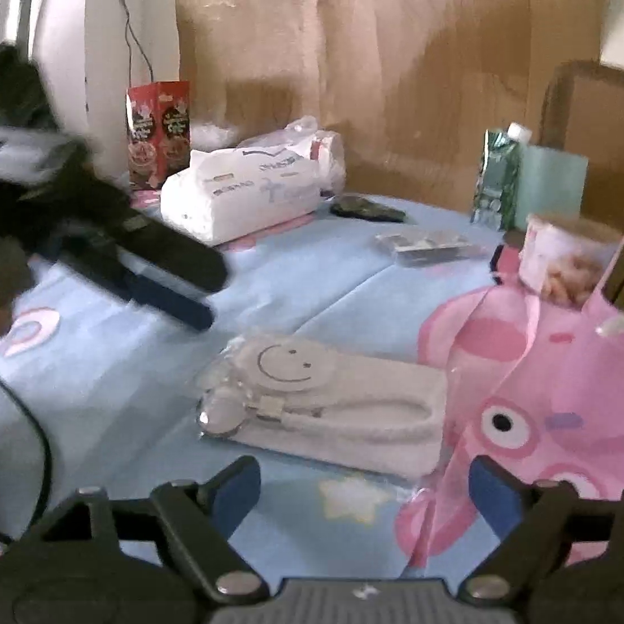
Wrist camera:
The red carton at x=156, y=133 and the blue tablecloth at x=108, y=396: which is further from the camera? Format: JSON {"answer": "red carton"}
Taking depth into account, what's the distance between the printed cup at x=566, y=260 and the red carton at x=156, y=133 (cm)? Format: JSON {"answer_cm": 63.3}
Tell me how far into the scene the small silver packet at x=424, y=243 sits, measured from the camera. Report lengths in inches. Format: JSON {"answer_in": 13.3}
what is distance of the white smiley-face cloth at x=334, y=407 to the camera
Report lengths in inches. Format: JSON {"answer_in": 6.7}
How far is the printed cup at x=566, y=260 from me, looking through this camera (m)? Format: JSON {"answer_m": 0.261}
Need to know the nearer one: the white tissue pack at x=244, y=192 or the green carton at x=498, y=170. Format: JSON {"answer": "white tissue pack"}
